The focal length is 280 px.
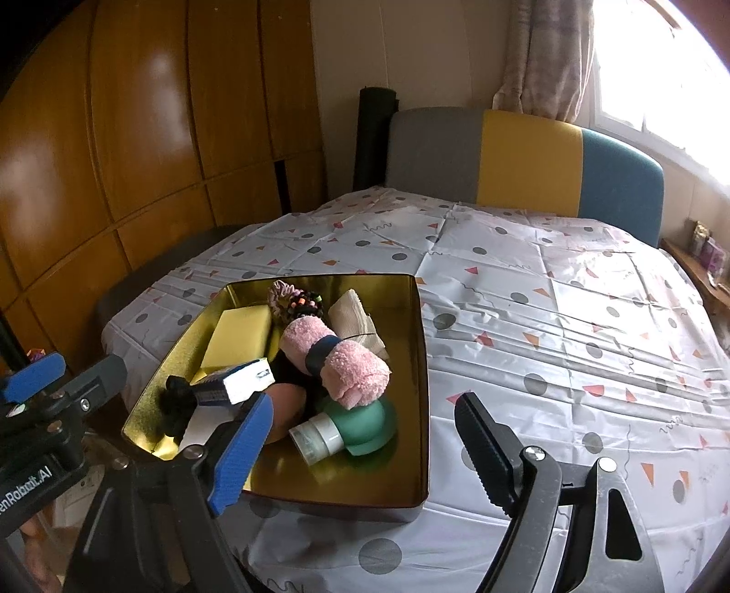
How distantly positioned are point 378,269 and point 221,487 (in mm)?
436

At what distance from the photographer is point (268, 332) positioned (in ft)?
1.107

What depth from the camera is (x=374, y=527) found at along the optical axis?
0.554 feet

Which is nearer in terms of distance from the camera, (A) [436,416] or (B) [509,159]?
(A) [436,416]

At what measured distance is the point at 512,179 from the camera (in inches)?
30.95

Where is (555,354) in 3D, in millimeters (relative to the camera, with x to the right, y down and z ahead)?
(243, 45, 293)

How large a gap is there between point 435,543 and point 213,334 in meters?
0.326

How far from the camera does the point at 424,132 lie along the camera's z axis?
2.895ft

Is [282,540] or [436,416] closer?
[282,540]

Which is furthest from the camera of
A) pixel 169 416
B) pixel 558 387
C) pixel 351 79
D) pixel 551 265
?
pixel 351 79

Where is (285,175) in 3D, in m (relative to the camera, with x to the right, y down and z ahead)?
(-0.366, -0.672, 1.168)

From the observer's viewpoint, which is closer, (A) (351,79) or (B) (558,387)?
(B) (558,387)

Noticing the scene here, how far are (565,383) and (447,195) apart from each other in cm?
86.0

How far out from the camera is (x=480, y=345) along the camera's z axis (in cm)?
31.4

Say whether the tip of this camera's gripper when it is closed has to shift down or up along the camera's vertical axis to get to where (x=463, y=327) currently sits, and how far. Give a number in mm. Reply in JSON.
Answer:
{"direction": "up", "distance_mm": 25}

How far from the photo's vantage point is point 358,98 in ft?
3.601

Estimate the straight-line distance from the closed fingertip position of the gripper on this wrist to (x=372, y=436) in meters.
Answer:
0.100

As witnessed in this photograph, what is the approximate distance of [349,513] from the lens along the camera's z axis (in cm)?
15.6

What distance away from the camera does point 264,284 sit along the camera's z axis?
38.5cm

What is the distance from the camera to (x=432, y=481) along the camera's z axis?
196 mm

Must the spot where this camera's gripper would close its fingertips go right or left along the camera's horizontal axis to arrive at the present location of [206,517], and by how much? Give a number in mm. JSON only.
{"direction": "left", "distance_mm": 37}

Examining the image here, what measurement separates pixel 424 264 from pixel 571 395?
1.052 ft

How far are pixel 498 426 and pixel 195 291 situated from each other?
56.1cm

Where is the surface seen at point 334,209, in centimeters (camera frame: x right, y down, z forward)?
(-8.9, -34.2, 83.6)

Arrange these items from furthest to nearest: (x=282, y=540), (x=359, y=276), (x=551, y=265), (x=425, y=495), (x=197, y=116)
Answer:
1. (x=197, y=116)
2. (x=551, y=265)
3. (x=359, y=276)
4. (x=282, y=540)
5. (x=425, y=495)

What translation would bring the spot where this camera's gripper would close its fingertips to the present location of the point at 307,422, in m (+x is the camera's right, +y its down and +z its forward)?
(-0.046, 0.046, 0.082)

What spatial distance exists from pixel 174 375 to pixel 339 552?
25.6cm
